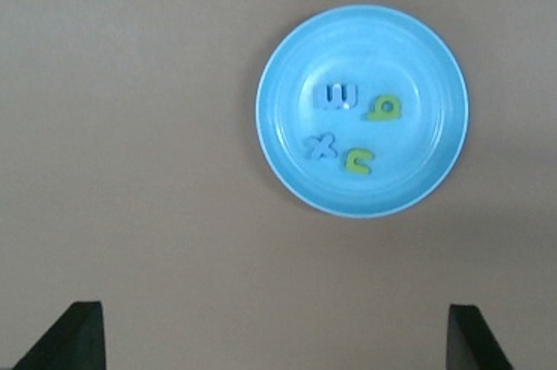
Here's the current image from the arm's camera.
tell me up or down in the wrist image to point at the blue plate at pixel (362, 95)
A. down B. up
B.
Do you need to move left to be aligned with the blue plate?
A. No B. Yes
A.
How far should I advance the hand so its fingertips are level with the blue plate?
A. 88.5 cm B. 40.8 cm
B.
